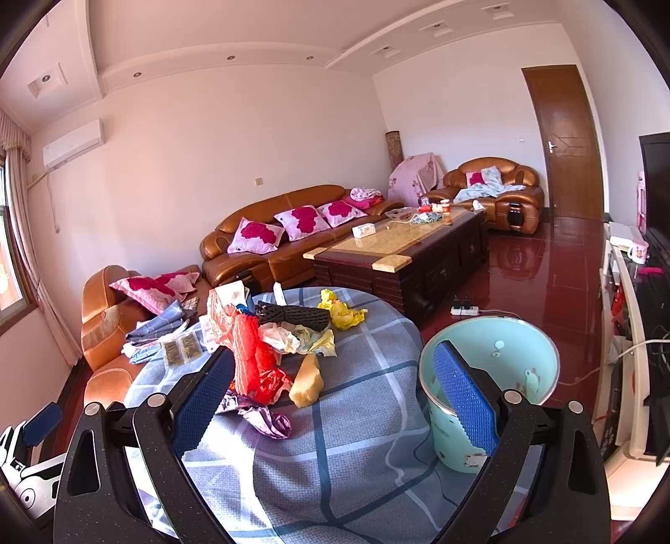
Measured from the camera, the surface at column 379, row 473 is 0.7 feet away.
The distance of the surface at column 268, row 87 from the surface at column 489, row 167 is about 10.2 feet.
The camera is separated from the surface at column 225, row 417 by 1.0 feet.
